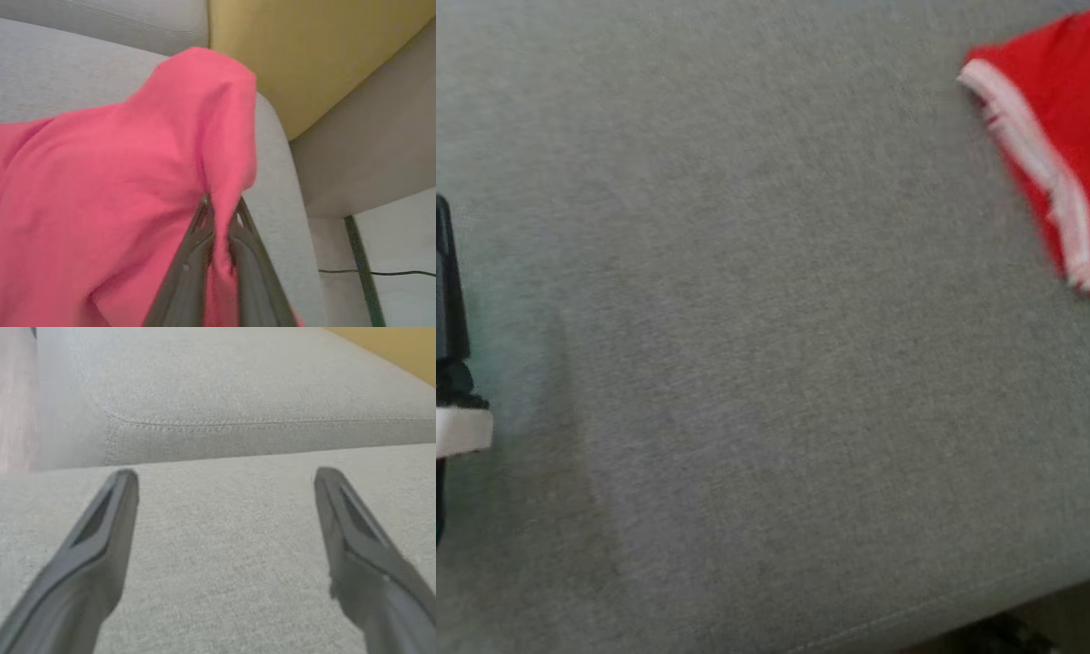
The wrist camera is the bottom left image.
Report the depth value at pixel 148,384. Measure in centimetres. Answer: 49.5 centimetres
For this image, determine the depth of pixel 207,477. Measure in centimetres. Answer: 30.2 centimetres
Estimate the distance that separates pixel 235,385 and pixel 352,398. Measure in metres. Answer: 0.155 metres
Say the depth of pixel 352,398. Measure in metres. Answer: 0.563 metres
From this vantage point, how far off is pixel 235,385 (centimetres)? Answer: 52.2 centimetres
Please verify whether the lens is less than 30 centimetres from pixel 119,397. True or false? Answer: False
